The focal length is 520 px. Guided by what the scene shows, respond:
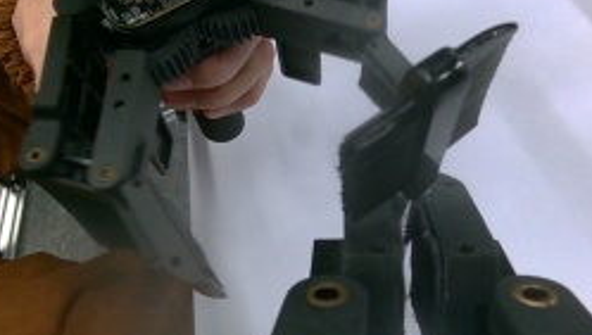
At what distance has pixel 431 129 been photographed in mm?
77

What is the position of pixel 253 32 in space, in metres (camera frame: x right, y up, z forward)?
(-0.015, 0.051, 0.198)

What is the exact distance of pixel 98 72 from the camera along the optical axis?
0.607ft

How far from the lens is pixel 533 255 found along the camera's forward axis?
23.5 cm

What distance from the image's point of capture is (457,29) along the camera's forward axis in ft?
1.11

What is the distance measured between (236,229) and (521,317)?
0.26 meters

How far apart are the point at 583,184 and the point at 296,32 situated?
0.542ft

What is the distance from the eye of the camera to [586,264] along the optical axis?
223mm

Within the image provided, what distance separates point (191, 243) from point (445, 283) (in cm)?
9.7

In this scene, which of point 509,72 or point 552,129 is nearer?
point 552,129

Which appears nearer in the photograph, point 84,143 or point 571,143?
point 84,143

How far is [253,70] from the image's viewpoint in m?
0.24

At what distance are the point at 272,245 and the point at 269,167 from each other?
0.06 metres

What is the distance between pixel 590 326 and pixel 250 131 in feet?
0.99

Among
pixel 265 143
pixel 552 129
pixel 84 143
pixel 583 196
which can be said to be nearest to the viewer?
pixel 84 143

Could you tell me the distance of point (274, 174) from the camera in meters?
0.32

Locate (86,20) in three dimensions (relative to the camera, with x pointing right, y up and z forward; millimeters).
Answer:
(-71, 51, 186)

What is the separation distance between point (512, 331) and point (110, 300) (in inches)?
15.64

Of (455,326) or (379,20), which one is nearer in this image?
(455,326)

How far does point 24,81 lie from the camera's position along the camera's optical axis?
288 mm

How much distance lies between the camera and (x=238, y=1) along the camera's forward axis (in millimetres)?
192

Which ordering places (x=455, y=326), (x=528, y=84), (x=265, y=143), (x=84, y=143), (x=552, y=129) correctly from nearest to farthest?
(x=455, y=326) < (x=84, y=143) < (x=552, y=129) < (x=528, y=84) < (x=265, y=143)

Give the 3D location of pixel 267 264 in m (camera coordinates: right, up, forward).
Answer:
(-0.015, -0.054, 0.288)
